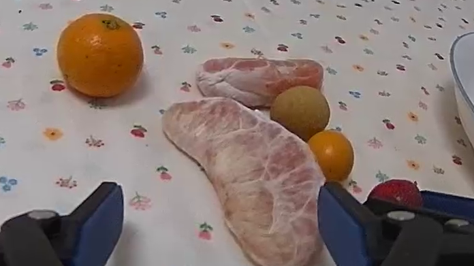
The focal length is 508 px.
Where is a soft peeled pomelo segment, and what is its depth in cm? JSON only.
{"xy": [253, 185], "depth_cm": 19.0}
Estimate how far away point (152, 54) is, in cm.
26.6
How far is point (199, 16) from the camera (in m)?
0.313
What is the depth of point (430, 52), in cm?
36.8
